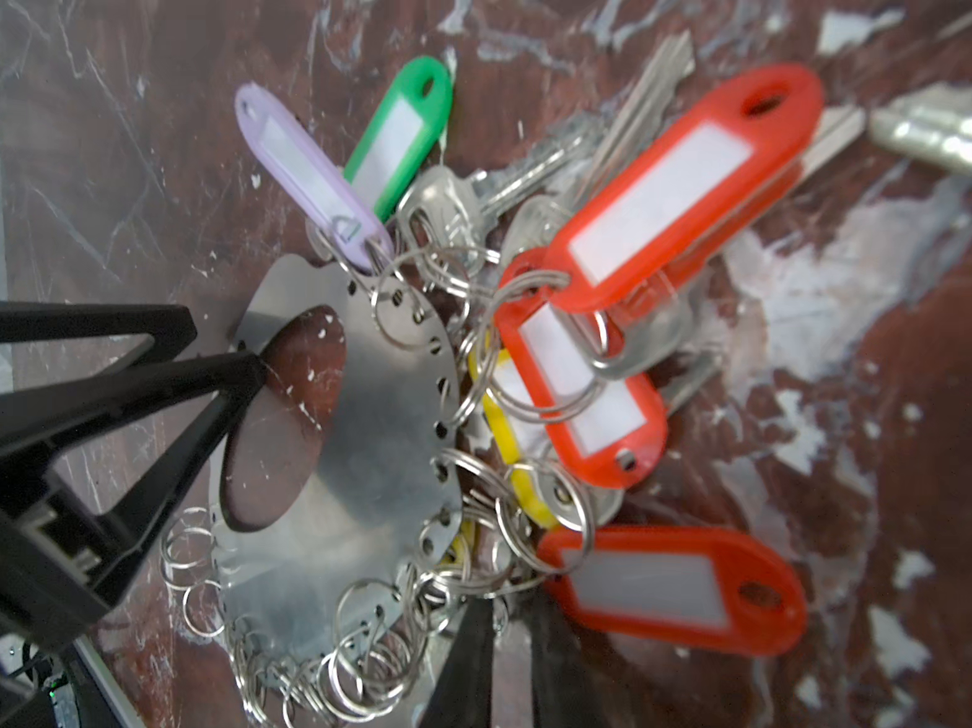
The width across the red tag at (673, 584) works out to 0.8 inches.
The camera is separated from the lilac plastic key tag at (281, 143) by 4.0 inches.
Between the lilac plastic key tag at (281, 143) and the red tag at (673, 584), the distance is 5.0 inches.
